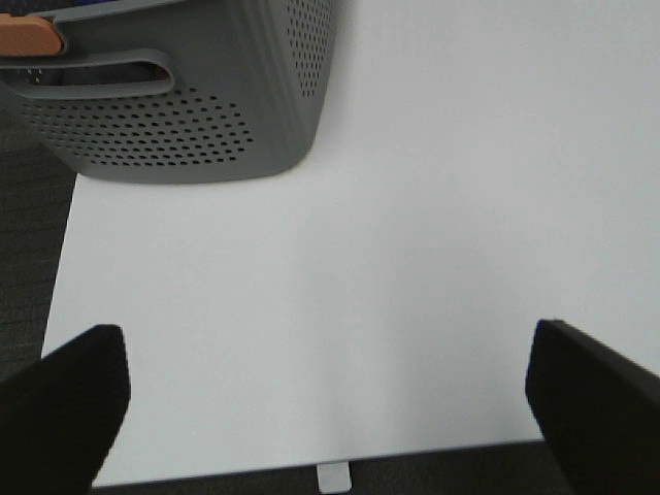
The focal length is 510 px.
Q1. What's the distance to the grey perforated basket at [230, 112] from the camera position? Tell me briefly.
A1. Close to 0.362 meters.

Q2. How far to the left or right of where the gripper is pointing is the grey perforated basket? Tell me briefly.
A2. 0.066 meters left.

Q3. In the wrist cam view, is the grey perforated basket up or down from where the gripper points, and by how much? Tell me briefly.
A3. Approximately 0.018 meters up.

